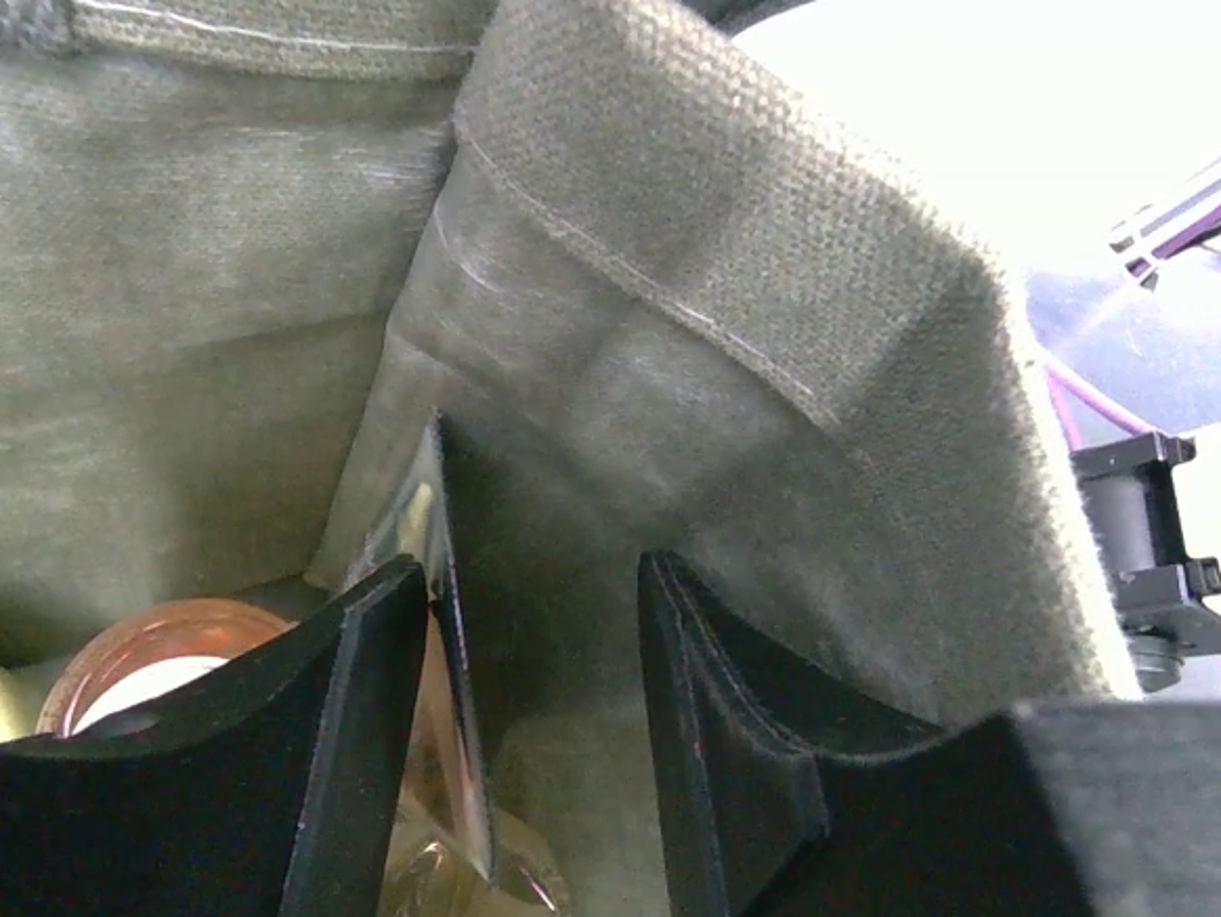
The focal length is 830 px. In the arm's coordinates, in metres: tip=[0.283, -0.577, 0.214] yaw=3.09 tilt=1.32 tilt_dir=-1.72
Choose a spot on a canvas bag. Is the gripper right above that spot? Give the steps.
Canvas bag: pixel (236, 215)
Going straight down, the gripper lands at: (532, 570)
Offset right in the picture ≈ -0.054 m
Offset up in the picture ≈ 0.023 m
Picture right, in the arm's axes = (cos(yaw), sin(yaw)) = (cos(3.09), sin(3.09)) = (-0.999, 0.052)
Picture up, in the arm's axes = (-sin(yaw), cos(yaw)) = (-0.052, -0.999)
Move = offset right × picture right + offset up × picture up = -0.054 × (-0.999, 0.052) + 0.023 × (-0.052, -0.999) = (0.053, -0.026) m
New position = tip + move = (0.283, -0.577) + (0.053, -0.026) = (0.336, -0.603) m
Distance to move = √(0.053² + (-0.026)²) = 0.059 m
Lined up (within 0.02 m)? 0.059 ≥ 0.02, so no
